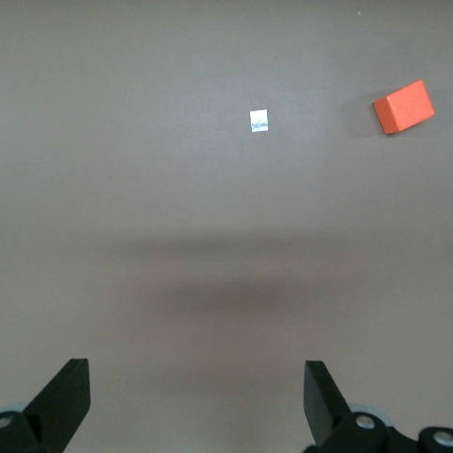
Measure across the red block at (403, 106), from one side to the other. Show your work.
True size: about 4.8 cm
Opposite edges: (396, 91), (412, 124)
Apparent size = sqrt((412 - 396)^2 + (124 - 91)^2) = 37 px
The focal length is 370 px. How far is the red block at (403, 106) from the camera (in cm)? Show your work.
Depth = focal length * true size / apparent size = 370 * 4.8 / 37 = 48.0 cm
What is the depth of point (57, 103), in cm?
53.5
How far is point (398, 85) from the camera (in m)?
0.51
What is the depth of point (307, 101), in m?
0.52
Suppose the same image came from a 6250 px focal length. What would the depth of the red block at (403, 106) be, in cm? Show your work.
Depth = focal length * true size / apparent size = 6250 * 4.8 / 37 = 810.8 cm
